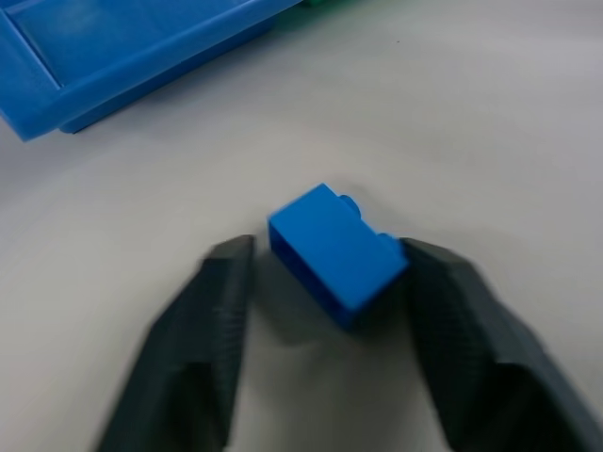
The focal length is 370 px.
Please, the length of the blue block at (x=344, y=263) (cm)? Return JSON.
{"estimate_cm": 3.3}
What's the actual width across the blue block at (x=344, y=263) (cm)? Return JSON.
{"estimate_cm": 2.3}
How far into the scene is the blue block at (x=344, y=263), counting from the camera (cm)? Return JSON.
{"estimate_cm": 9.1}
